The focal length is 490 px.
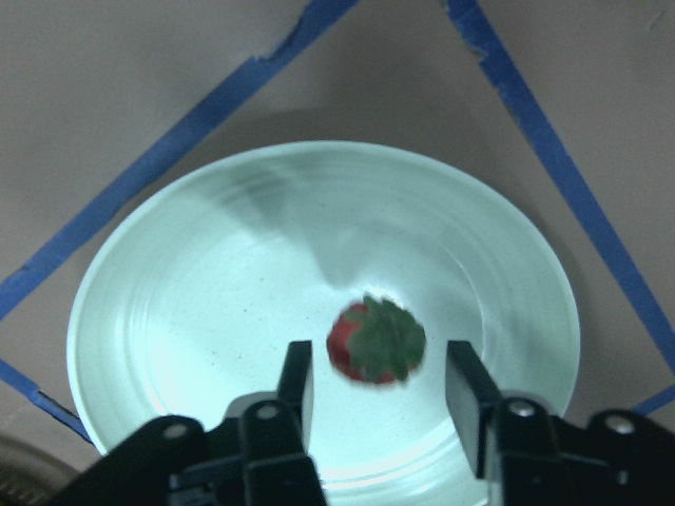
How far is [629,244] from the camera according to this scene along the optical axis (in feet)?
0.67

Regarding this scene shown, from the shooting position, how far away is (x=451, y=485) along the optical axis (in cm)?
23.7

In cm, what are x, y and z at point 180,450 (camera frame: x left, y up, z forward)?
(3.3, -4.0, 9.8)

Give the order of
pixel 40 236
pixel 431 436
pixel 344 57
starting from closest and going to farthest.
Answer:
pixel 344 57, pixel 40 236, pixel 431 436

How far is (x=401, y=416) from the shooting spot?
22.7 cm

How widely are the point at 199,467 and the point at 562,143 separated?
0.530 feet

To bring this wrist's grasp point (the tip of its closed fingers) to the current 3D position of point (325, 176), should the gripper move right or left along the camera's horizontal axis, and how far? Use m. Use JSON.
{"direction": "left", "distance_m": 0.019}

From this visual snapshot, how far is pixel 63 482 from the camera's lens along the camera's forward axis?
0.25 meters

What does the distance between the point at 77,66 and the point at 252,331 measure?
11.5 centimetres

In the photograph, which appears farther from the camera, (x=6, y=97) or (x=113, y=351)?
(x=113, y=351)

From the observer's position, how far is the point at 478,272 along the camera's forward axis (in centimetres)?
19.3

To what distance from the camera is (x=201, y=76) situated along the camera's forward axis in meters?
0.17

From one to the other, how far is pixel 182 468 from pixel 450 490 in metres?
0.18

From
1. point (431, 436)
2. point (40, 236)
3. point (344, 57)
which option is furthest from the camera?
point (431, 436)

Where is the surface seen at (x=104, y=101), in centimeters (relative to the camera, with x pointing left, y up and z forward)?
(8.3, 5.1, 17.0)

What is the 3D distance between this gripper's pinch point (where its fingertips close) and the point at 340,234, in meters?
0.05

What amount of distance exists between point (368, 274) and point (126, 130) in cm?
10.3

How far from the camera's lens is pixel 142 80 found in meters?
0.17

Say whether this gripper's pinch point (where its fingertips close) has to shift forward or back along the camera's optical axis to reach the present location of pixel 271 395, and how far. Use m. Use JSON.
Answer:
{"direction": "back", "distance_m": 0.033}

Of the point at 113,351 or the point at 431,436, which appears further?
the point at 431,436

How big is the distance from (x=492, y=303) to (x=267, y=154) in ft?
0.36

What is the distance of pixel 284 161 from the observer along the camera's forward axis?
0.16 meters

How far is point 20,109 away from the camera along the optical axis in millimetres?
169

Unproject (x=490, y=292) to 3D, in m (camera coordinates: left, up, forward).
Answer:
(-0.058, -0.017, 0.198)

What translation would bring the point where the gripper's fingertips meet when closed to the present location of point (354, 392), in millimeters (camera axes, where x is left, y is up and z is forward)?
(8, -25, 61)

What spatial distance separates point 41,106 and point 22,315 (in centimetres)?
8.9
